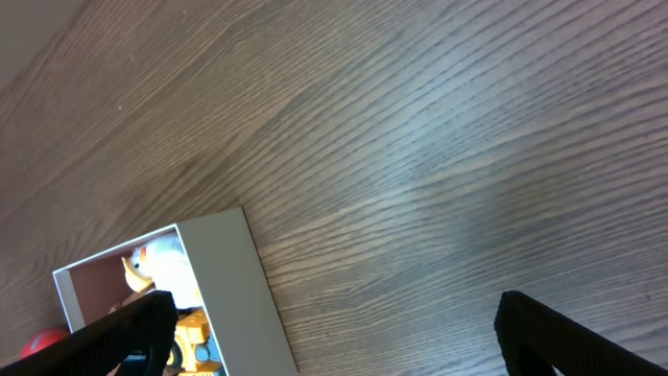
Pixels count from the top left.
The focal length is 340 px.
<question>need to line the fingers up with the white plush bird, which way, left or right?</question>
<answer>left</answer>
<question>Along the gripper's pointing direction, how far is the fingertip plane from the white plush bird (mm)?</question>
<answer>199</answer>
